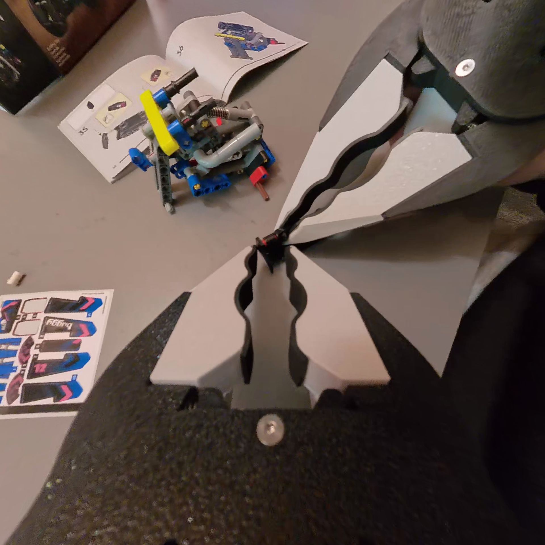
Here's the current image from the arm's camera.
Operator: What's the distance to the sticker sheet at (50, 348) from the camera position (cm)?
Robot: 15.3 cm.
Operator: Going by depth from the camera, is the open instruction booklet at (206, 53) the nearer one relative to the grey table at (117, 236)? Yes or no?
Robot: no
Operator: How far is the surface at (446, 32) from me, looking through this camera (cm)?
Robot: Its depth is about 9.4 cm.
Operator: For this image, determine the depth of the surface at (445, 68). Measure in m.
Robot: Depth: 0.096 m.
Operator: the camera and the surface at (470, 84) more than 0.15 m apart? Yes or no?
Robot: no
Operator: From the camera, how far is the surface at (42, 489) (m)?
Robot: The camera is 0.126 m from the surface at (42, 489).
